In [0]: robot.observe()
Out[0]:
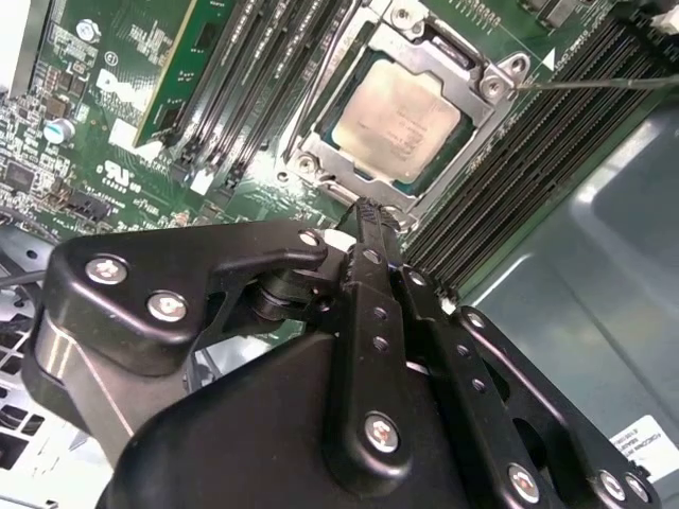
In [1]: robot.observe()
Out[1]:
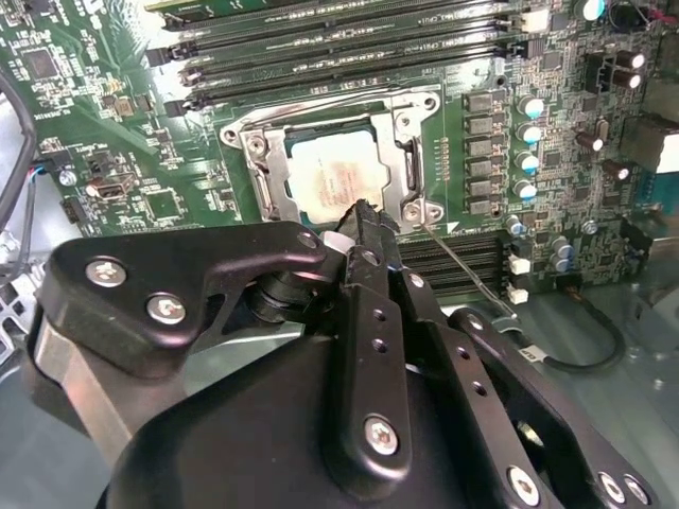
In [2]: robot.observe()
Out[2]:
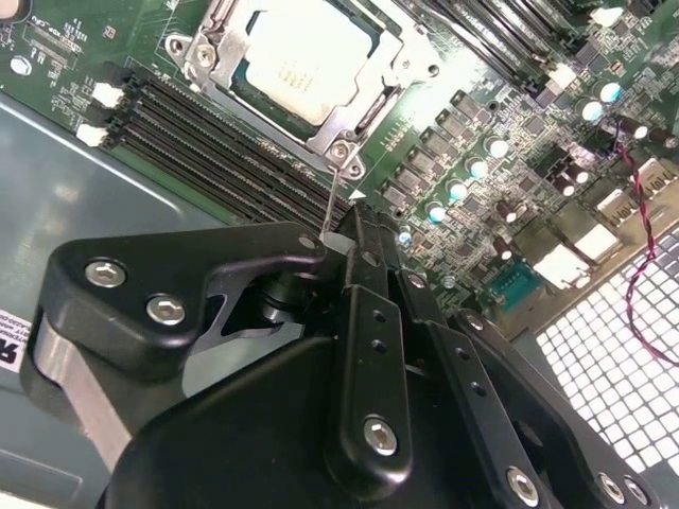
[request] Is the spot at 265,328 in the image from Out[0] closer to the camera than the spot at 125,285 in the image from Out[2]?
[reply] no
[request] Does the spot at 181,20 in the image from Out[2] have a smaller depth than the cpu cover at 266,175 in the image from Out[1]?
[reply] yes
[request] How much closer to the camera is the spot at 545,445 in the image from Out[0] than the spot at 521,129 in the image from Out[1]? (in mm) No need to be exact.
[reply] 99 mm
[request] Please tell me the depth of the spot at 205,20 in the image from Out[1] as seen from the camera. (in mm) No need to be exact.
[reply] 169 mm
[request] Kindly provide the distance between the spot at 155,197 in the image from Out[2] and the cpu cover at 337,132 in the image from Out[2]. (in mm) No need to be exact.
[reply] 94 mm
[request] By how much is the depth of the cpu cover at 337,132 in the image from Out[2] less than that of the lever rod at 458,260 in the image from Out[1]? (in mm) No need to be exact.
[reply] 45 mm
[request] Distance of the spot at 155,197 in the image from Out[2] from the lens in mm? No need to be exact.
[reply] 203 mm
